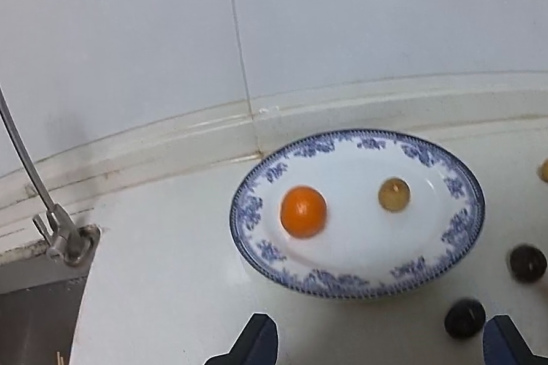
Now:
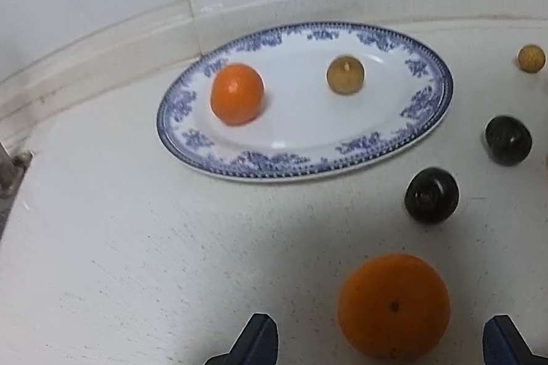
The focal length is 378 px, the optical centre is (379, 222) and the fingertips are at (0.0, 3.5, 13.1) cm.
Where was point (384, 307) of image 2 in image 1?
out of view
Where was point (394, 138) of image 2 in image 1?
[436, 265]
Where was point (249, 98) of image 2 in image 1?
[316, 219]
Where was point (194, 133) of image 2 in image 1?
[267, 245]
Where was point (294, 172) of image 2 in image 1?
[358, 294]
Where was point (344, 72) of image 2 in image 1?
[393, 192]
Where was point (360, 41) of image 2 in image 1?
[405, 153]
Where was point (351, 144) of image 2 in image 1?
[402, 268]
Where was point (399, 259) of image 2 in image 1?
out of view
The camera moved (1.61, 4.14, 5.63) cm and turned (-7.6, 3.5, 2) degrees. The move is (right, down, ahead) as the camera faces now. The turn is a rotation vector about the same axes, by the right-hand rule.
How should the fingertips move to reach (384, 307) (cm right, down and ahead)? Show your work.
Same point in image 1: out of view, so can't triangulate
Estimated depth ~ 12.4 cm
Right of the camera = (x - centre x) * depth / focal length = (384 - 379) * 12.4 / 378 = 0.2 cm
Down from the camera = (y - centre y) * depth / focal length = (307 - 222) * 12.4 / 378 = 2.8 cm
From the fingertips = (right, down, depth) - fingertips = (0.2, 2.8, 12.4) - (0.0, 3.5, 13.1) = (0.2, -0.7, -0.7) cm
Would the fingertips close on that exact spot? yes
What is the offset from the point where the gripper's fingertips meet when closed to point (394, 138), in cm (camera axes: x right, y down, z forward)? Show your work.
Same point in image 1: (436, 265)
Lens distortion: small
Without the rotation = (436, 265) rotated by (7.6, -3.5, -2) degrees = (413, 213)
Parallax in y = 213 - 138 = 75 px
Pixels from centre = 213 - 222 = -9 px
Depth = (focal length * move down - pixels from centre * move ahead) / parallax = (378 * 4.14 - (-9) * 5.63) / 75 = (1564.92 - (-50.67)) / 75 = 1615.59 / 75 = 21.5 cm
Right of the camera = (x - centre x) * depth / focal length = (394 - 379) * 21.5 / 378 = 0.9 cm
Down from the camera = (y - centre y) * depth / focal length = (138 - 222) * 21.5 / 378 = -4.8 cm
From the fingertips = (right, down, depth) - fingertips = (0.9, -4.8, 21.5) - (0.0, 3.5, 13.1) = (0.9, -8.3, 8.4) cm
Would the fingertips close on that exact spot? no
